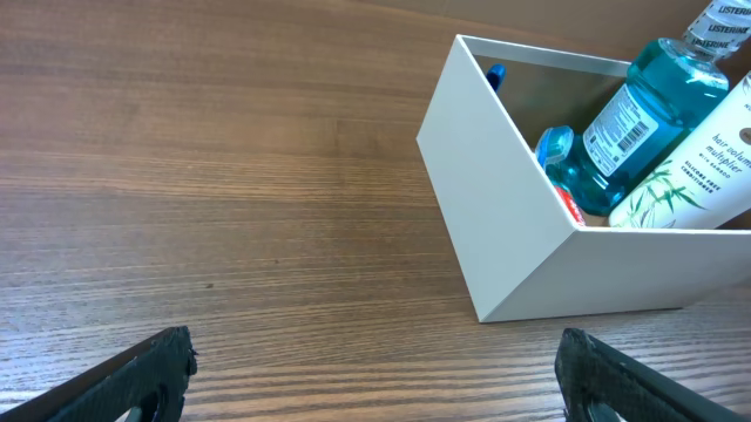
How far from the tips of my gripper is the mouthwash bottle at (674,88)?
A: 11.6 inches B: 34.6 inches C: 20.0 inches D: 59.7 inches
A
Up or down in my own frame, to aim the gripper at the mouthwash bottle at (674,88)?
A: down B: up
B
